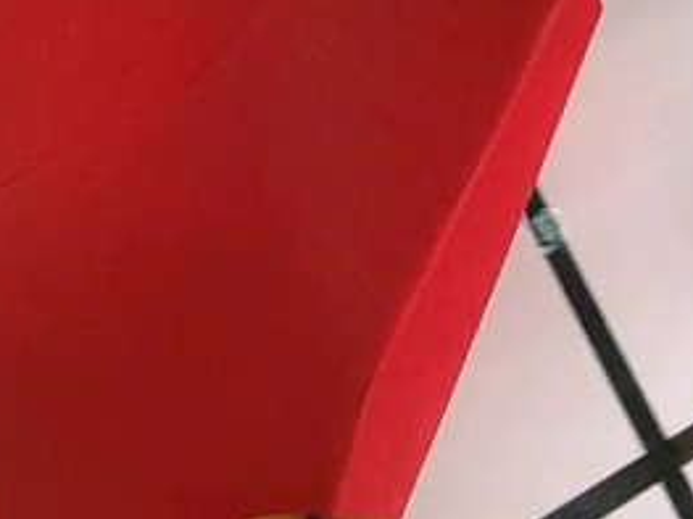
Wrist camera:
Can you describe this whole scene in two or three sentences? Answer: A large red object with a lighter red strip along its slanted edge fills the left and middle of the view. To its right is a pale, whitish surface with two dark lines that cross near the lower right corner. A small bit of something orange-yellow peeks in at the bottom edge.
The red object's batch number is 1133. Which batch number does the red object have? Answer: Batch number 1133
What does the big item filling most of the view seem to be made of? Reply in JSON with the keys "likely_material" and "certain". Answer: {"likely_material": "fabric, felt or a similar matte sheet material", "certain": false}
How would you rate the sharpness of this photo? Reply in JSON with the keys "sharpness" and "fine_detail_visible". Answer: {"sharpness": "soft and slightly blurry", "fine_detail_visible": false}
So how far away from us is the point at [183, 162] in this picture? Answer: 12.0 centimeters.
